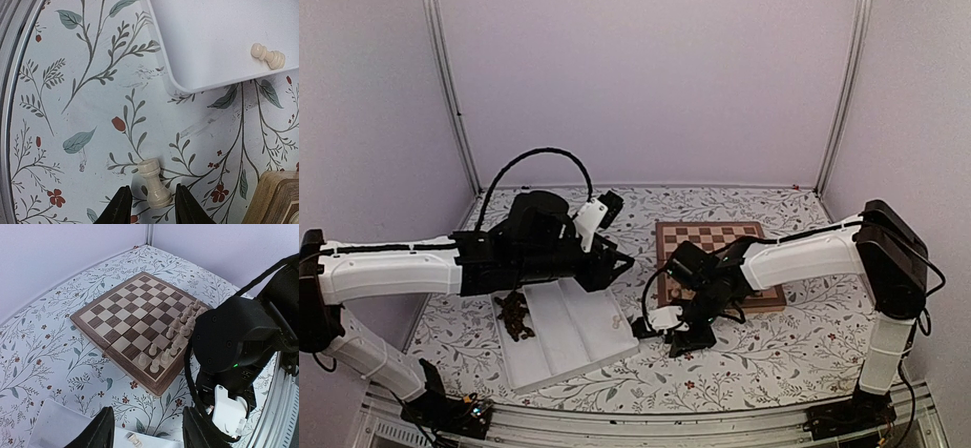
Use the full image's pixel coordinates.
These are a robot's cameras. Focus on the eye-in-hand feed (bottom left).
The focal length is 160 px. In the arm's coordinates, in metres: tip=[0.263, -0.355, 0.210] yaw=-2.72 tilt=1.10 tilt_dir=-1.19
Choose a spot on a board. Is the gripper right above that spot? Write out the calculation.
Board: at (126, 312)
Spot straight below the gripper: (139, 430)
Offset right in the picture ≈ -0.042 m
Offset up in the picture ≈ 0.261 m
Picture right, in the arm's axes = (cos(yaw), sin(yaw)) = (cos(-2.72), sin(-2.72)) = (-0.912, -0.409)
Picture up, in the arm's axes = (-sin(yaw), cos(yaw)) = (0.409, -0.912)
Move = offset right * picture right + offset up * picture up = -0.042 * (-0.912, -0.409) + 0.261 * (0.409, -0.912) = (0.145, -0.221) m
Target = tip + move = (0.263, -0.355) + (0.145, -0.221) = (0.408, -0.576) m
Distance to move = sqrt(0.145^2 + (-0.221)^2) = 0.264 m
Lined up (within 0.02 m)? 0.264 >= 0.02, so no
